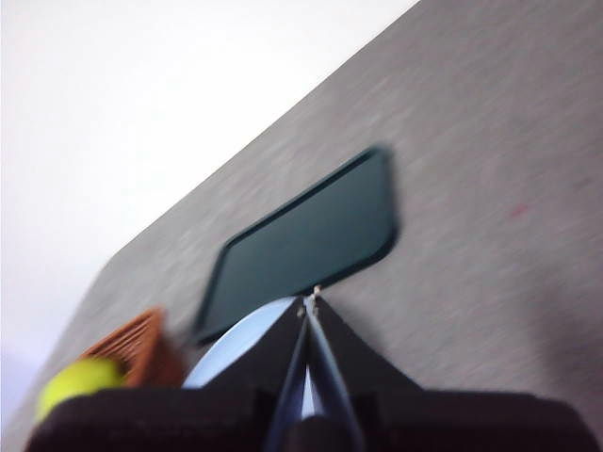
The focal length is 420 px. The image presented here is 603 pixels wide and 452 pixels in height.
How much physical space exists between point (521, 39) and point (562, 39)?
4.9 cm

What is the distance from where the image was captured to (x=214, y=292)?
1.643 feet

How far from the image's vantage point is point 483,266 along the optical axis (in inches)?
10.18

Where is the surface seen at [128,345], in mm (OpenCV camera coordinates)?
(-194, 130, 459)

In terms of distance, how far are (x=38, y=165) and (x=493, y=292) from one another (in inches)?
38.69

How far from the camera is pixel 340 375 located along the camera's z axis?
84 millimetres

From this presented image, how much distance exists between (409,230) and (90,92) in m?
0.734

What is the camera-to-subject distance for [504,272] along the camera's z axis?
0.246 meters

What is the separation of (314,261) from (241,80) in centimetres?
50.4

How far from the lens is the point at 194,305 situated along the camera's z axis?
1.742ft

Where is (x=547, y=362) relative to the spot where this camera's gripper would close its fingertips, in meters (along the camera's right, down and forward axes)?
(0.110, 0.034, 0.075)

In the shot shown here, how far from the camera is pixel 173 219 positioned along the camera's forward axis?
0.886 m

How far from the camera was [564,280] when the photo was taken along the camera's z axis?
0.217 m

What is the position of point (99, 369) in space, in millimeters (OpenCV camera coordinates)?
(-218, 151, 444)

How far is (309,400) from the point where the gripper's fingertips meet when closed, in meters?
0.147

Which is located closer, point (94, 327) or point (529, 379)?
point (529, 379)

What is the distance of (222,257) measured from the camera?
54.2 cm

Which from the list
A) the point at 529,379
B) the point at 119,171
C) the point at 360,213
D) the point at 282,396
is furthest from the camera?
the point at 119,171

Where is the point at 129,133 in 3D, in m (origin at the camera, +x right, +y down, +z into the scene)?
(-0.362, -0.185, 0.861)

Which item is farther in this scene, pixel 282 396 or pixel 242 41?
pixel 242 41

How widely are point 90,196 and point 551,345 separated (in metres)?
0.995

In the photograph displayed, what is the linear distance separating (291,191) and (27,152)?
0.688 meters

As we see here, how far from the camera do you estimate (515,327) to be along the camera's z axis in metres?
0.220

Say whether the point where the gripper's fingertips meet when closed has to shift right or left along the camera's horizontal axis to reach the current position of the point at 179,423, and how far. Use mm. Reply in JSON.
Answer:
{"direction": "left", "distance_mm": 17}

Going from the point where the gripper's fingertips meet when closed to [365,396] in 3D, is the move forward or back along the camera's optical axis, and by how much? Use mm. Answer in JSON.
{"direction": "back", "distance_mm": 55}

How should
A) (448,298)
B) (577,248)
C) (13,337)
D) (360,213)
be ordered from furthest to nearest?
(13,337) > (360,213) > (448,298) > (577,248)

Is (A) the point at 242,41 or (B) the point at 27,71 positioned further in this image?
(B) the point at 27,71
